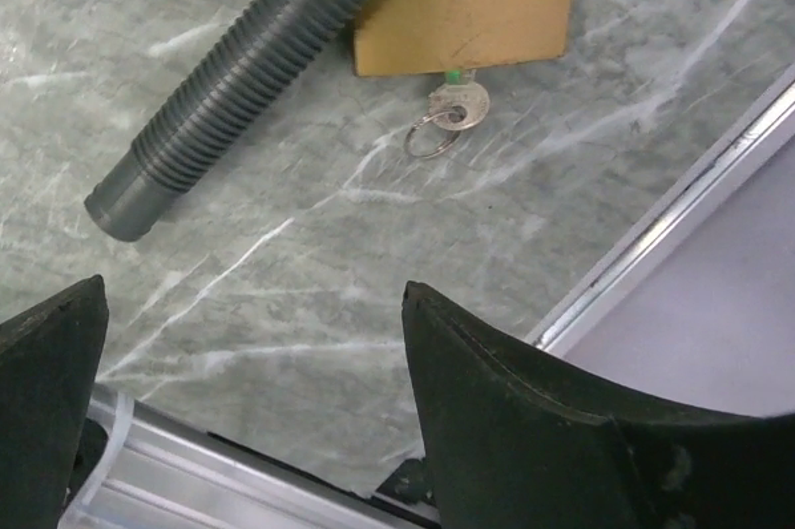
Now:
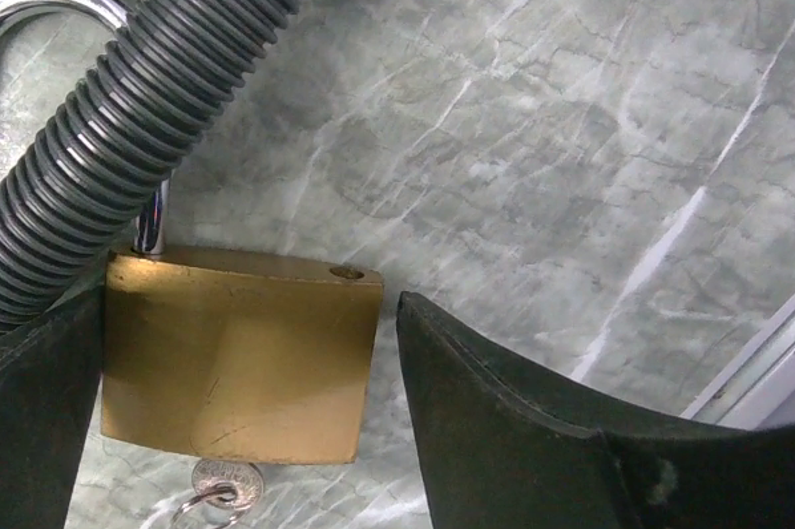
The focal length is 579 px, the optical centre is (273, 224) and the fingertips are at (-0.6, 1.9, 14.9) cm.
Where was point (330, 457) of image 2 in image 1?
[547, 52]
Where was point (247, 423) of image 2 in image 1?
[481, 31]
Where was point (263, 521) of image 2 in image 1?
[462, 154]
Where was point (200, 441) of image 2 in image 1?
[443, 56]
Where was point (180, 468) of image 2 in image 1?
[400, 106]
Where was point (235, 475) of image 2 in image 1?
[466, 97]
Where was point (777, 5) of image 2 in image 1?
out of view
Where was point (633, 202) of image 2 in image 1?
out of view
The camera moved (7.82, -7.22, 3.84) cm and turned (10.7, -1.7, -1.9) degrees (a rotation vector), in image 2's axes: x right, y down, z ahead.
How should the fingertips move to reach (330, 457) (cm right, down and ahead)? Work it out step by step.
In image 1: (547, 52)
Lens distortion: small
Corrected for the turn = (547, 52) rotated by (-10.7, 1.7, 1.9) degrees = (562, 172)
Shift in y = 172 - 457 = -285 px
Pixels from centre = 172 - 224 = -52 px
Depth = (focal length * move down - pixels from centre * move ahead) / shift = (579 * (-7.22) - (-52) * 3.84) / (-285) = (-4180.38 - (-199.68)) / (-285) = -3980.7 / (-285) = 14.0 cm
Right of the camera = (x - centre x) * depth / focal length = (330 - 273) * 14.0 / 579 = 1.4 cm
Down from the camera = (y - centre y) * depth / focal length = (457 - 224) * 14.0 / 579 = 5.6 cm
From the fingertips = (right, down, depth) - fingertips = (1.4, 5.6, 14.0) - (-0.6, 1.9, 14.9) = (2.0, 3.7, -0.9) cm
Between the fingers? maybe
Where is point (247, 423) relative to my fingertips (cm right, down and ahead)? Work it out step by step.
In image 1: (481, 31)
Lens distortion: small
Corrected for the turn = (481, 31) rotated by (-10.7, 1.7, 1.9) degrees = (496, 151)
Shift in y = 151 - 423 = -272 px
Pixels from centre = 151 - 224 = -73 px
Depth = (focal length * move down - pixels from centre * move ahead) / shift = (579 * (-7.22) - (-73) * 3.84) / (-272) = (-4180.38 - (-280.32)) / (-272) = -3900.06 / (-272) = 14.3 cm
Right of the camera = (x - centre x) * depth / focal length = (247 - 273) * 14.3 / 579 = -0.6 cm
Down from the camera = (y - centre y) * depth / focal length = (423 - 224) * 14.3 / 579 = 4.9 cm
From the fingertips = (right, down, depth) - fingertips = (-0.6, 4.9, 14.3) - (-0.6, 1.9, 14.9) = (0.0, 3.0, -0.6) cm
Between the fingers? maybe
